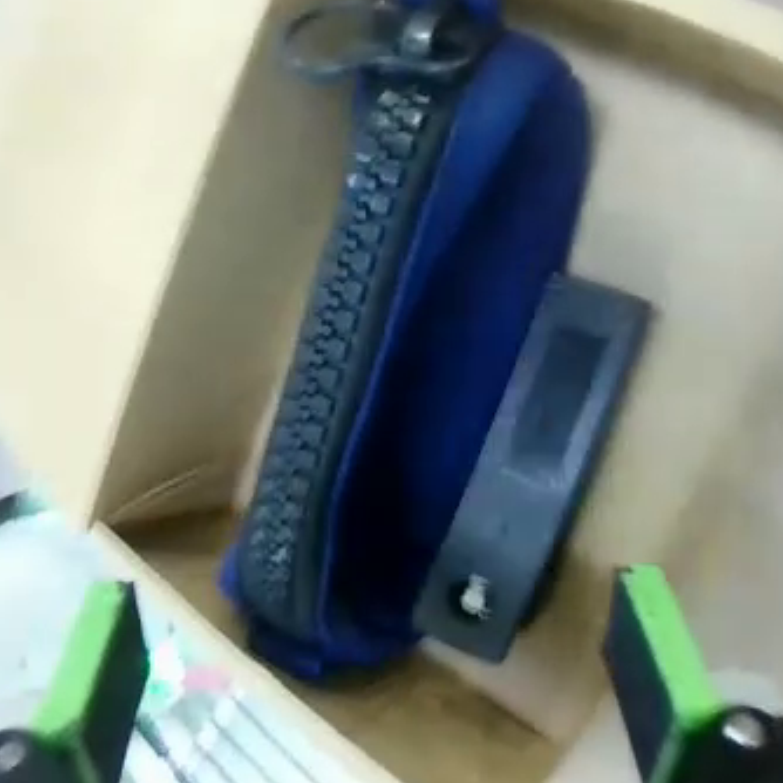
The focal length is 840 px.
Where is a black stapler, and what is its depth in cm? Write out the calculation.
Location: (545, 437)
Edges: (460, 649), (609, 287)
Span in the image = √((609 - 460)² + (649 - 287)²) = 391 px
Actual span ≈ 12.5 cm
Distance from the camera = focal length · actual span / span in the image = 840 · 12.5 / 391 = 26.9 cm
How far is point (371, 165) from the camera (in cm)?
22.3
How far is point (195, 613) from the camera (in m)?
0.272
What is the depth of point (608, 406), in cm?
25.6
